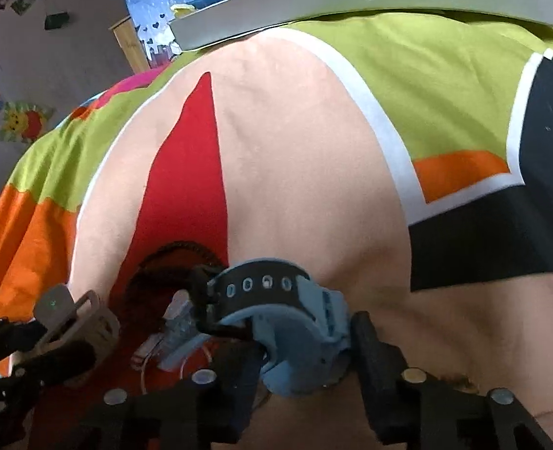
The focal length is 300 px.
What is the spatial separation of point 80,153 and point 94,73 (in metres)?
2.072

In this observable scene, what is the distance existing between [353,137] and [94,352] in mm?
188

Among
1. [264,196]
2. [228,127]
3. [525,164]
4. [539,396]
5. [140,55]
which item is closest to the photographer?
[539,396]

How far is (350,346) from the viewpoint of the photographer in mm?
97

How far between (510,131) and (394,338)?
117mm

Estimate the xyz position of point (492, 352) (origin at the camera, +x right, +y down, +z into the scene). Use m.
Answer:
(0.088, 0.052, 0.092)

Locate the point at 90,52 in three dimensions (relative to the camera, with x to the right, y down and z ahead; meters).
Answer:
(-1.433, -1.306, 1.668)

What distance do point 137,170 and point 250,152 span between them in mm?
102

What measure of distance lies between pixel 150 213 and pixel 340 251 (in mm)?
140

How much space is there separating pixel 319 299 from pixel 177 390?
0.054 m

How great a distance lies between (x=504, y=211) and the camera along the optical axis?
0.336 feet

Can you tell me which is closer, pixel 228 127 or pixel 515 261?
pixel 515 261

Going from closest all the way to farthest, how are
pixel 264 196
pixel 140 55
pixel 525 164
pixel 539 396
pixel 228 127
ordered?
pixel 539 396
pixel 525 164
pixel 264 196
pixel 228 127
pixel 140 55

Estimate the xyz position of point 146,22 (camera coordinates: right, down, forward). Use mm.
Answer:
(-568, -852, 965)

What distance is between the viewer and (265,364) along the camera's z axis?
96 mm

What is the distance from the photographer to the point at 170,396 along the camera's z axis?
0.068 m

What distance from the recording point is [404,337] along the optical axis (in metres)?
0.112

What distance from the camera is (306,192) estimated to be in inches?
6.40

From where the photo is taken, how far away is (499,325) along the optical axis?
9.5 cm

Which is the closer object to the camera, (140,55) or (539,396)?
(539,396)

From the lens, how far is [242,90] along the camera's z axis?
201 millimetres

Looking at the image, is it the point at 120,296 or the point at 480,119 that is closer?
the point at 480,119

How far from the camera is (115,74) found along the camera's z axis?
191.8 cm
